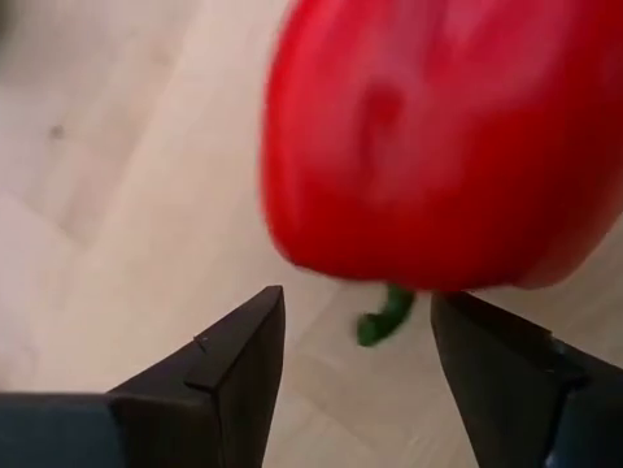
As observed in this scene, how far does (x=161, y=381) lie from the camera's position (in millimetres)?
61

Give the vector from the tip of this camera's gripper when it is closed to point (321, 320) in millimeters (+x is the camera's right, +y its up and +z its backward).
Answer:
(-9, -11, -42)

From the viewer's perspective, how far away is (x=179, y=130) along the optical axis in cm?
15.1

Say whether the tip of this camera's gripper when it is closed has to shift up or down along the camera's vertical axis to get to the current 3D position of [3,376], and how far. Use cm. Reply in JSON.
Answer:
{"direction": "down", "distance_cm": 4.7}

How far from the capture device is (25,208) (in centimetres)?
17.6

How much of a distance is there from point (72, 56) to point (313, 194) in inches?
5.38

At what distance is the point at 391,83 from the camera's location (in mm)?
62

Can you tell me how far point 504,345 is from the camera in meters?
0.072

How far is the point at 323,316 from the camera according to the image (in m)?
0.150

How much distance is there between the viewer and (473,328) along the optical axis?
0.273ft

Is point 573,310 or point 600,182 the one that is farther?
point 573,310

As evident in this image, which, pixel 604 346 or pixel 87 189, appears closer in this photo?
pixel 604 346

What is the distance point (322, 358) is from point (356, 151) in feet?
0.344

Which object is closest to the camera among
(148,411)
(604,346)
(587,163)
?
(148,411)

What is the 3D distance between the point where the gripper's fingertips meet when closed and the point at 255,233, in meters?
0.057

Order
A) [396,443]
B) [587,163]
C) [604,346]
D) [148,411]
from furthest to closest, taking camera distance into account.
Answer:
1. [396,443]
2. [604,346]
3. [587,163]
4. [148,411]

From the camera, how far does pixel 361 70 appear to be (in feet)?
0.206

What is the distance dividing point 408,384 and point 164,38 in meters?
0.147

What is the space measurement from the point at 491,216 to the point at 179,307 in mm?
132

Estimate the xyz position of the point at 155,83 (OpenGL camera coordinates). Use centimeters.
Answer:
(-5.5, 5.3, -15.0)

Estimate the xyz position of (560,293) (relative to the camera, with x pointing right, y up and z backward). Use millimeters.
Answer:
(77, -18, -128)

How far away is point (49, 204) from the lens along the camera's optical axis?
0.172 m

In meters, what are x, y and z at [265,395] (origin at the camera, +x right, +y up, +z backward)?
(-0.009, -0.033, -0.085)

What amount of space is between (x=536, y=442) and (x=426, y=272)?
3.1 centimetres

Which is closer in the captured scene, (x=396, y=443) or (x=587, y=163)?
(x=587, y=163)

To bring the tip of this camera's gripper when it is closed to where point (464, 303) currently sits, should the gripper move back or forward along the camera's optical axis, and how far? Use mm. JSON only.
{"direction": "back", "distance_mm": 17}
